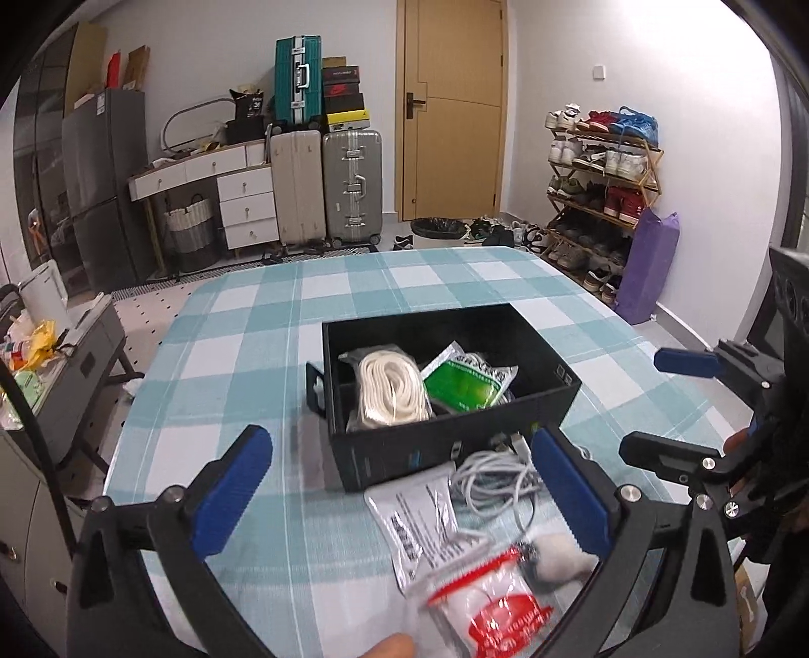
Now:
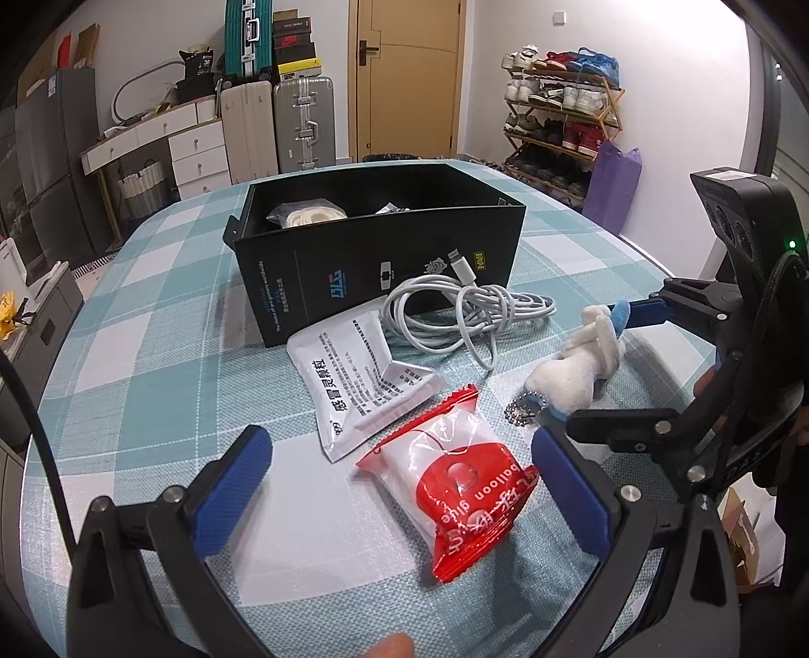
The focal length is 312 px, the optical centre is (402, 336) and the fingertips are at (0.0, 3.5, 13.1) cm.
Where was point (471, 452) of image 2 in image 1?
[508, 601]
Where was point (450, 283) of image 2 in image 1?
[510, 462]
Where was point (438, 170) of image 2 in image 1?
[499, 310]
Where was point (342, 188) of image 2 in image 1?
[410, 327]
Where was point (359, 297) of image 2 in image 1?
[430, 463]
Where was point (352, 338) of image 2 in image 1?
[424, 500]
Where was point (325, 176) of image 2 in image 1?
[396, 319]
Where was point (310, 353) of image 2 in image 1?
[388, 509]
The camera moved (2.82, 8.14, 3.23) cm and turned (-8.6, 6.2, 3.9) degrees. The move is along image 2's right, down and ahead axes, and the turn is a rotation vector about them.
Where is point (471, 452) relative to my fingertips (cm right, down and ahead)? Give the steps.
Same point in image 1: (508, 601)
Lens distortion: too large to triangulate
Depth ~ 11.9 cm
Right of the camera ~ 2.8 cm
Down from the camera ~ 4.7 cm
From the fingertips = (right, down, depth) - fingertips = (2.8, 4.7, 11.9) - (0.0, 3.5, 13.1) = (2.8, 1.2, -1.2) cm
Between the fingers? maybe
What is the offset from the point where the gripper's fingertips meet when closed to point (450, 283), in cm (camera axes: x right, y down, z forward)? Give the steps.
Same point in image 1: (510, 462)
Lens distortion: too large to triangulate
Depth ~ 18.6 cm
Right of the camera = (x - centre x) * depth / focal length = (450 - 402) * 18.6 / 312 = 2.9 cm
Down from the camera = (y - centre y) * depth / focal length = (283 - 336) * 18.6 / 312 = -3.2 cm
From the fingertips = (right, down, depth) - fingertips = (2.9, -3.2, 18.6) - (0.0, 3.5, 13.1) = (2.9, -6.7, 5.5) cm
Between the fingers? no
